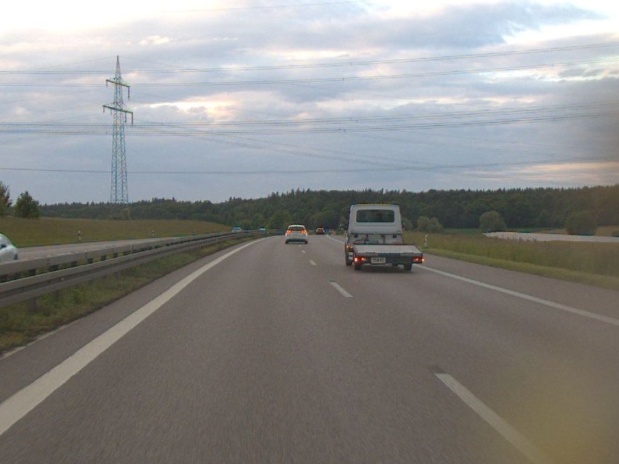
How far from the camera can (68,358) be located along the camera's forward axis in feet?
40.9

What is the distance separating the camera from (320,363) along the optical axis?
40.7 feet

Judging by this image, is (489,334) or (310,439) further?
(489,334)

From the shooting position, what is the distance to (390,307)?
20.7 meters

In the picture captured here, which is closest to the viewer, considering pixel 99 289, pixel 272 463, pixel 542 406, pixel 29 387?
pixel 272 463

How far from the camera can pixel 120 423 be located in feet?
28.0

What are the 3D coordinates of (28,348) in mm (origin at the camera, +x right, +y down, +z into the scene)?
(-3441, 1365, 13446)

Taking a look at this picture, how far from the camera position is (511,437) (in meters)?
8.19

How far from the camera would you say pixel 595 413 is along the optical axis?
9.46 m

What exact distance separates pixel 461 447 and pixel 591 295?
17943 millimetres

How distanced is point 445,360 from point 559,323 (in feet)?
18.4

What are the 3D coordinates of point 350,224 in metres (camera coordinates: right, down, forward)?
(1.47, -0.24, 40.24)

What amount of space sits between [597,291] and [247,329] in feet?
42.1

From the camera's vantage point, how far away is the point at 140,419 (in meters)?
8.69

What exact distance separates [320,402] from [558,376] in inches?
124

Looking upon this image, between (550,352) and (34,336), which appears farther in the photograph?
(34,336)

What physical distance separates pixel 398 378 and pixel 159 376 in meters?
2.41

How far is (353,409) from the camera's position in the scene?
929cm

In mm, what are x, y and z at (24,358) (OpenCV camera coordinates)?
(-3216, 1364, 12426)

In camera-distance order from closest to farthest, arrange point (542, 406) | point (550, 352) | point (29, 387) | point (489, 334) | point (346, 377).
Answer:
point (542, 406) → point (29, 387) → point (346, 377) → point (550, 352) → point (489, 334)

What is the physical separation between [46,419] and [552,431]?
12.8 ft

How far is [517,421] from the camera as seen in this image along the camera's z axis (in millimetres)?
8950

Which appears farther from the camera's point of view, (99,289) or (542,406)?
(99,289)
